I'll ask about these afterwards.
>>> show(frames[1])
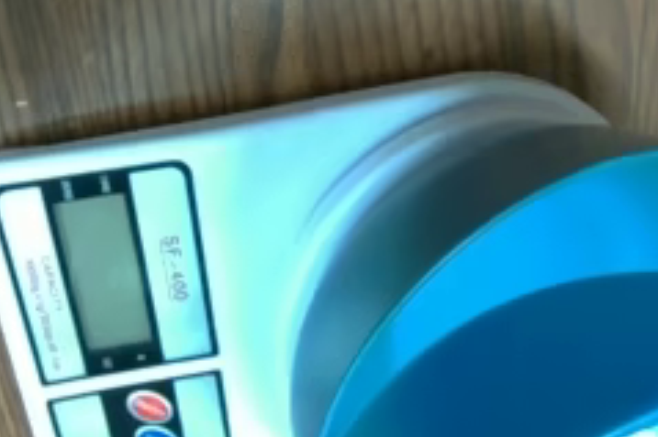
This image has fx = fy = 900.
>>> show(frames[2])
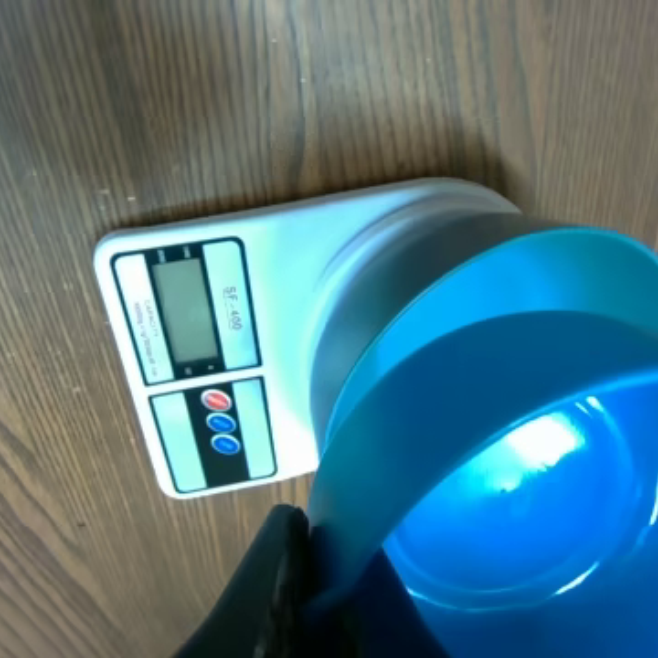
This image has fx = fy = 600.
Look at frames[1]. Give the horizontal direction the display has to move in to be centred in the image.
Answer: right
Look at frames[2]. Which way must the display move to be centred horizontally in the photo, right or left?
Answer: right
